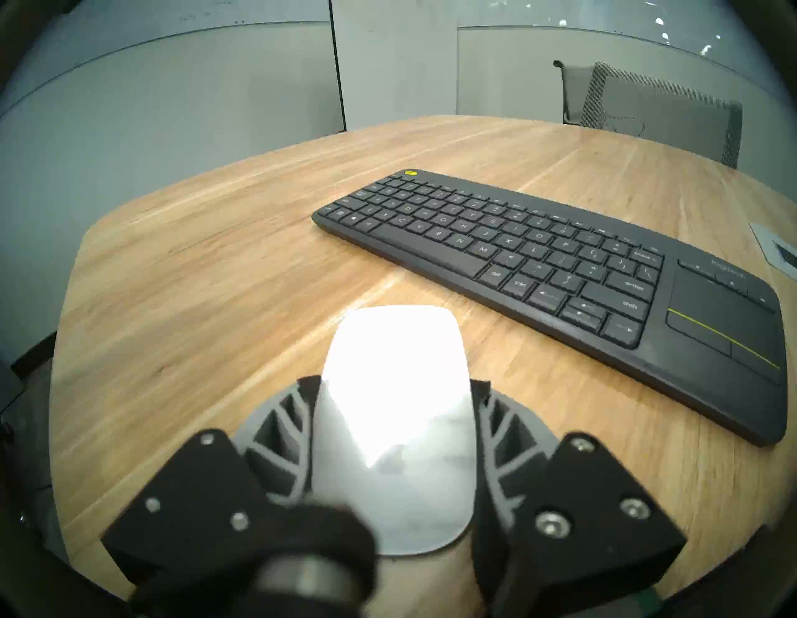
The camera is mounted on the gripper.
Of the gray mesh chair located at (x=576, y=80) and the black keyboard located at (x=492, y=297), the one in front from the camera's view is the black keyboard.
